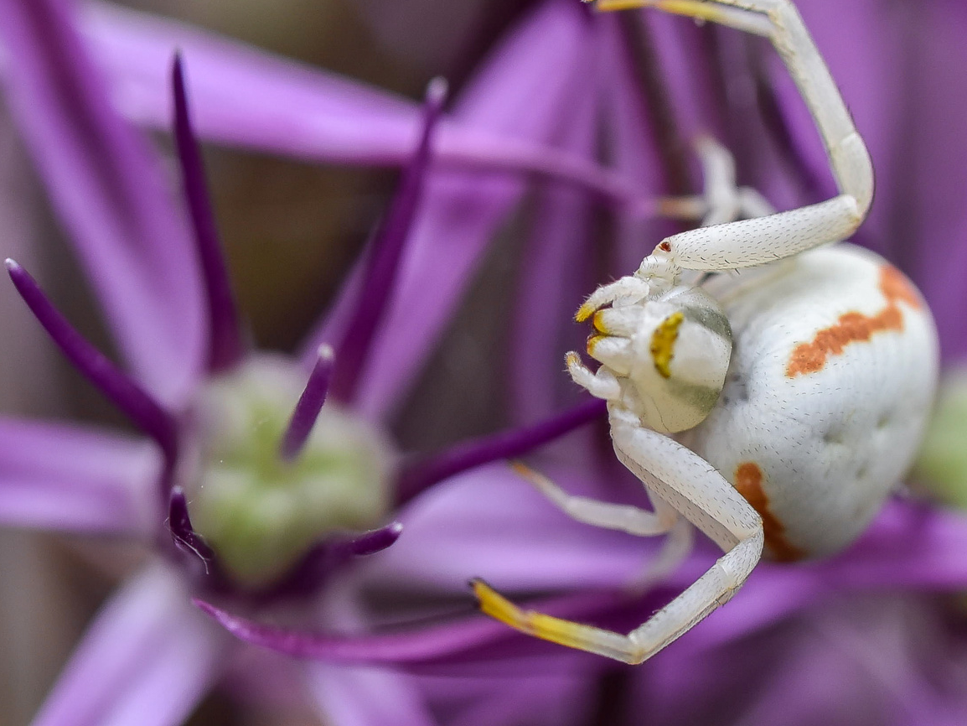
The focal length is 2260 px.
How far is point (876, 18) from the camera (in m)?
0.078
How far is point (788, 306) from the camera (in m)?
0.052
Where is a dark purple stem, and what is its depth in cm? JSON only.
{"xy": [388, 255], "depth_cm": 5.7}
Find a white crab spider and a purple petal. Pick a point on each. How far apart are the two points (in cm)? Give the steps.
White crab spider: pixel (749, 359), depth ~ 5.2 cm
Purple petal: pixel (241, 92), depth ~ 6.1 cm
Gap in the image plane ~ 1.5 cm
Depth gap = 6.1 - 5.2 = 0.9 cm
Straight-line distance = sqrt(gap in the image plane**2 + depth gap**2) = sqrt(1.5**2 + 0.9**2) = 1.7 cm
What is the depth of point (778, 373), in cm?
5.1
